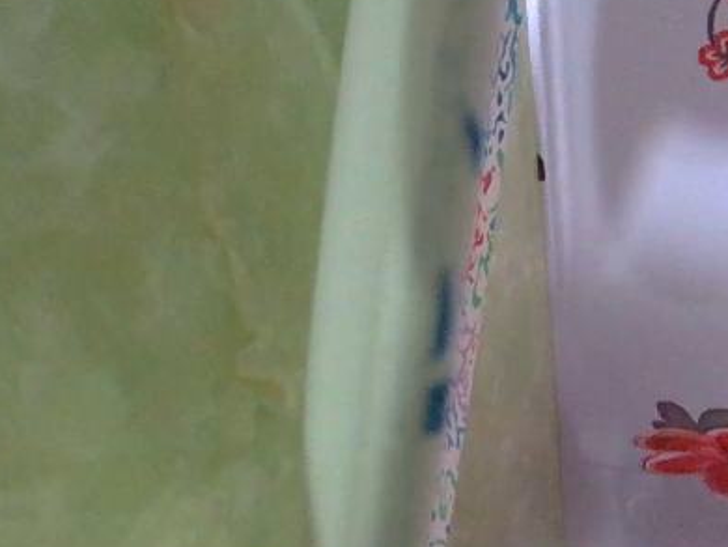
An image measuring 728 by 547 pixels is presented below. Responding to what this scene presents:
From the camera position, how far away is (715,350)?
15.79 inches

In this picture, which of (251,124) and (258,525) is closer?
(251,124)

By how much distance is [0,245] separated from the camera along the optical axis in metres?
0.111

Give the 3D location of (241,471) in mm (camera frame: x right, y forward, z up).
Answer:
(-30, 176, -49)

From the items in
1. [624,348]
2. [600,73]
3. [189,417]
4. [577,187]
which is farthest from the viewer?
[624,348]

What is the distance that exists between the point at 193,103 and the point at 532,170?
0.242 meters

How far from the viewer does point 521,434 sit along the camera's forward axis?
0.411 meters

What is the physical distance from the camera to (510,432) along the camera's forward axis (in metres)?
0.390

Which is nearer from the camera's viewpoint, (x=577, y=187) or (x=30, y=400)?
(x=30, y=400)

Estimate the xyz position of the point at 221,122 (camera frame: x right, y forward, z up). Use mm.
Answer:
(-30, 155, 32)

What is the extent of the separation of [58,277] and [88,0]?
46 mm

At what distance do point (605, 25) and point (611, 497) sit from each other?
336mm

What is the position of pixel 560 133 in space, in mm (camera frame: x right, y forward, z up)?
(91, 356, 65)

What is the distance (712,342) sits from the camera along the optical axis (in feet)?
1.305

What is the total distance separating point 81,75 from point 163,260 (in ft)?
0.126

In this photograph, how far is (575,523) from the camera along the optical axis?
55.4 cm

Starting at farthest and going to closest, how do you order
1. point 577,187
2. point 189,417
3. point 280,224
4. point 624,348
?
point 624,348
point 577,187
point 280,224
point 189,417

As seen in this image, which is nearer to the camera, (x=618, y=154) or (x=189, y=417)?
(x=189, y=417)

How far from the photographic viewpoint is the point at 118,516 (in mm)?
139

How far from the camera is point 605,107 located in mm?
340

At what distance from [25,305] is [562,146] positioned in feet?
0.963

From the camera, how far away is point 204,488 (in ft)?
0.537

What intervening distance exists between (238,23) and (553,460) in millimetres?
410
